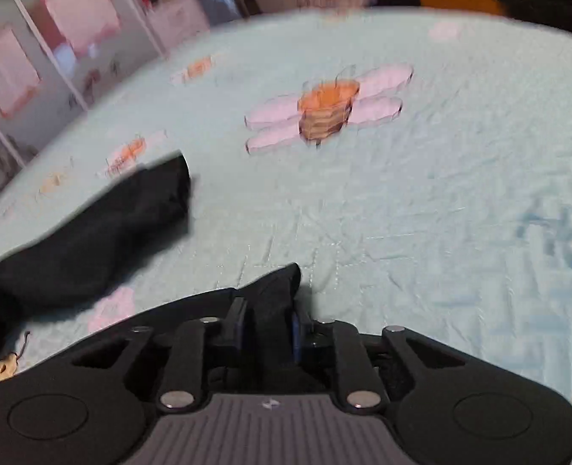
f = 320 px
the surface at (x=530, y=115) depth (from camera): 0.18 m
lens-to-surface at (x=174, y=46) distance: 1.87 m
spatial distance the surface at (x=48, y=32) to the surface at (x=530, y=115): 2.49 m
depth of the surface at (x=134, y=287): 0.21 m
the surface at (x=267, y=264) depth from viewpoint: 0.18 m
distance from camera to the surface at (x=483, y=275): 0.12 m
